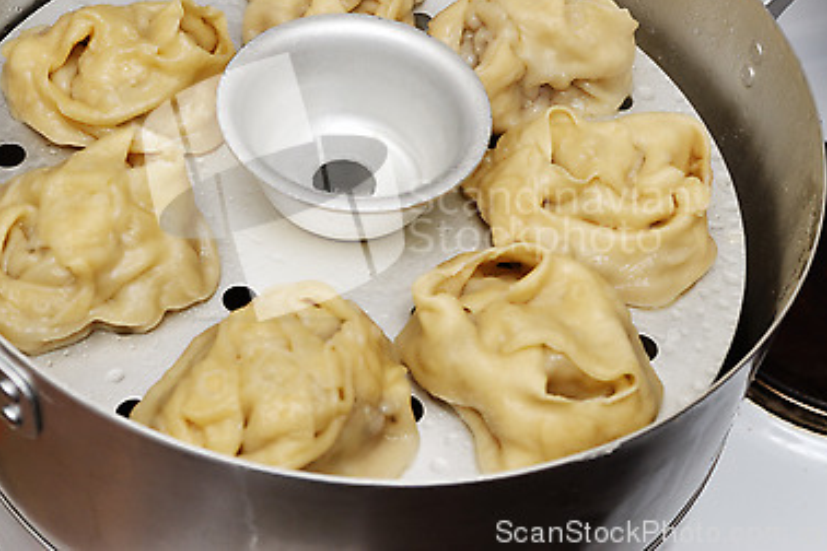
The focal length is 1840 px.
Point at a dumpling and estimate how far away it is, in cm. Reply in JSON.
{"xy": [292, 388], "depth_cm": 53.4}
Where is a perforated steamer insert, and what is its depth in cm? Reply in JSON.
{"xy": [296, 250], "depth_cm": 59.5}
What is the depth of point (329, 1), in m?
0.636
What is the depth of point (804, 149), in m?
0.608
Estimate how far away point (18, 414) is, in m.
0.509
